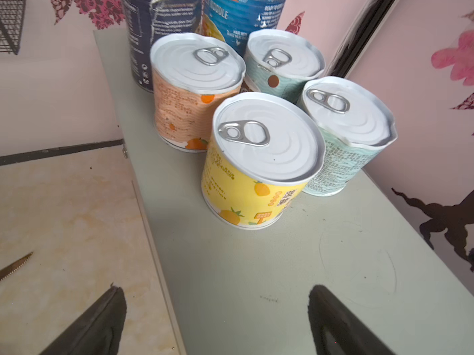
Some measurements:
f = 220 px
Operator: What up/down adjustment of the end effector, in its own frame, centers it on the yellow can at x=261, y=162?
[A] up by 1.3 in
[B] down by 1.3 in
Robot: [A]
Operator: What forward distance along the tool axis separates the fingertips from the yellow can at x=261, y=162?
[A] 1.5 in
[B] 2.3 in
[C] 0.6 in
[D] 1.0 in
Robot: [B]
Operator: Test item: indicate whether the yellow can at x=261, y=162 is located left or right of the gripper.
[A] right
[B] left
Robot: [A]
